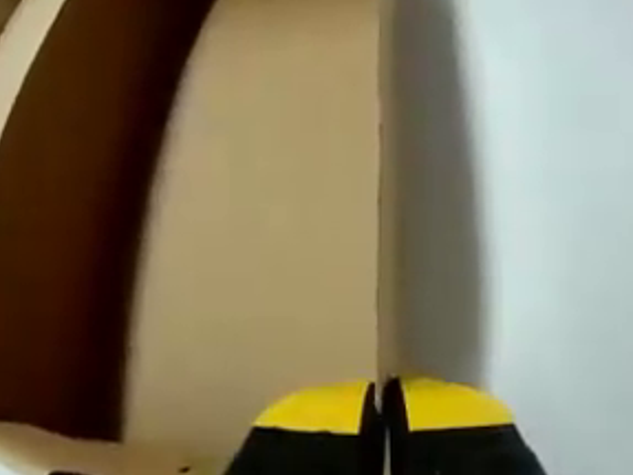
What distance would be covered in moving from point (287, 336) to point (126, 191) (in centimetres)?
11.9

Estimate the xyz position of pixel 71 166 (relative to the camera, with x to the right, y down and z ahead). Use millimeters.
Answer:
(-118, -30, 198)

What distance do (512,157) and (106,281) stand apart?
0.21m

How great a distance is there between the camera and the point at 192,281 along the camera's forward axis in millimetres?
214

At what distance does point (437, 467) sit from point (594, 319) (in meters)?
0.13

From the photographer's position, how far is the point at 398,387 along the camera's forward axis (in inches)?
4.12

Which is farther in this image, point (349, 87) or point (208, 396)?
point (349, 87)

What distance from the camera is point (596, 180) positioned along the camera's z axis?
0.18 metres

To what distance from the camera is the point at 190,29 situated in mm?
276

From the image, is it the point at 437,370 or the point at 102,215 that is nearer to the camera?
the point at 437,370

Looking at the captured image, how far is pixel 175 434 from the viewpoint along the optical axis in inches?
7.56

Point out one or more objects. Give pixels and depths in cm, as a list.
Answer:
- shoe box (186,171): 23.7 cm
- white counter (561,149): 19.0 cm

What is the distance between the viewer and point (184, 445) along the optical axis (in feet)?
0.62

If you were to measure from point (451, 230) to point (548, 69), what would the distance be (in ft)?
0.34

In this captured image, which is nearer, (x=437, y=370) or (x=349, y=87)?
(x=437, y=370)

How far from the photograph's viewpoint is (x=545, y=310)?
17.1 cm

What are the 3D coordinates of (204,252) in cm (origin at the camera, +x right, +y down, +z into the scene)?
(-5.4, 0.8, 21.8)

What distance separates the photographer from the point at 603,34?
20.3 cm
